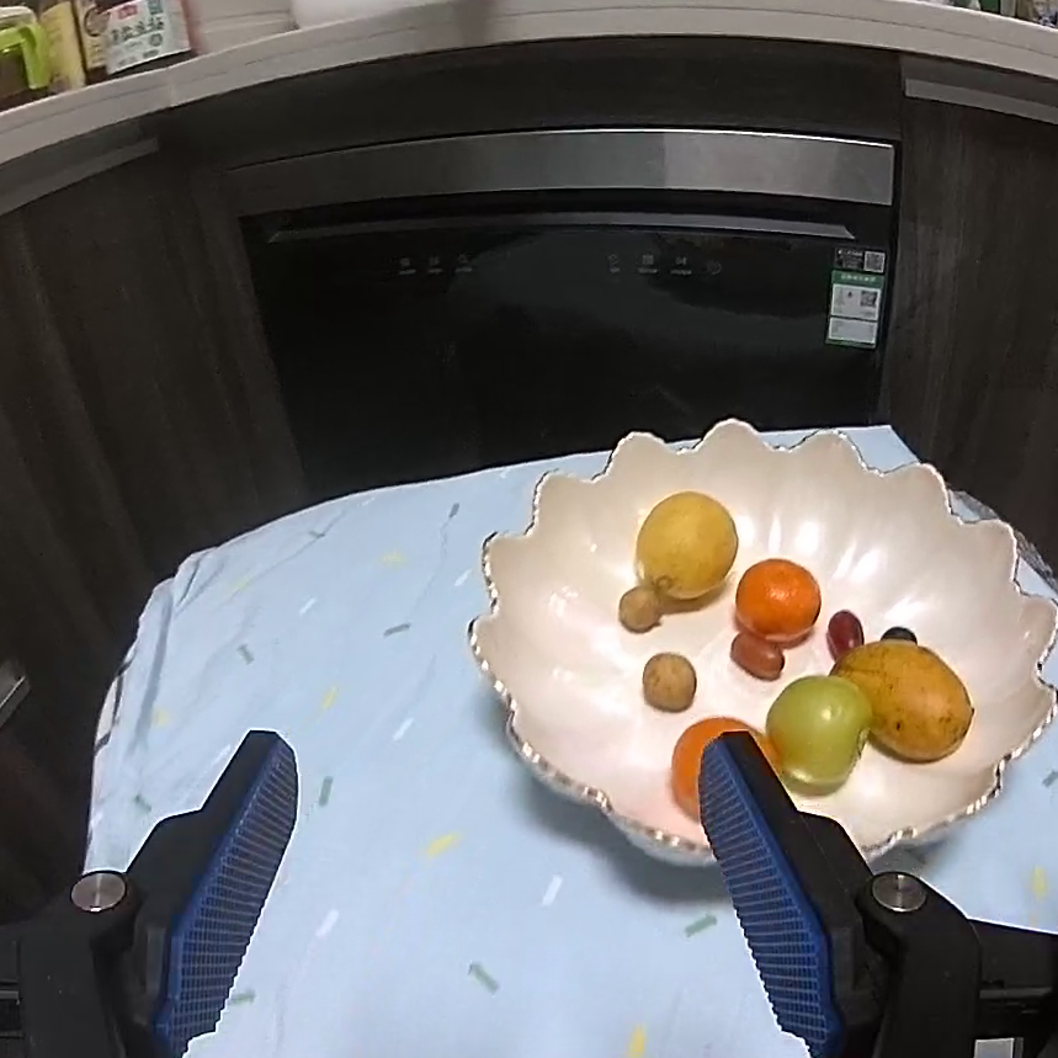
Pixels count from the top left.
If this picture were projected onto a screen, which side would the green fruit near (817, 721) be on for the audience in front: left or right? right
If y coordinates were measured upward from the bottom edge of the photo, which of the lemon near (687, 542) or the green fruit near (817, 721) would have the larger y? the lemon
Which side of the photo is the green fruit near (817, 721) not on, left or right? left
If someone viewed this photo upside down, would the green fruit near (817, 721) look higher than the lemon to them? yes
